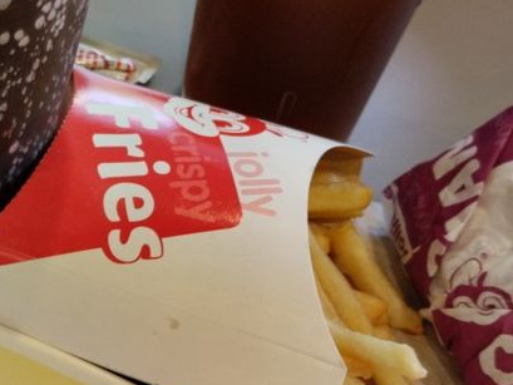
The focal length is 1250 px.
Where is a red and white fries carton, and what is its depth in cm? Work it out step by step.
Pixel: (169, 253)
Edges: (34, 174), (343, 366)
Size in the image = sqrt((343 - 34)^2 + (366 - 174)^2) = 364 px
True size ≈ 9.6 cm
Depth = focal length * true size / size in the image = 1250 * 9.6 / 364 = 33.0 cm
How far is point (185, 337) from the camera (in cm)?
32.8
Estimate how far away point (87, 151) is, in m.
0.337
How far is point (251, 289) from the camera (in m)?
0.329
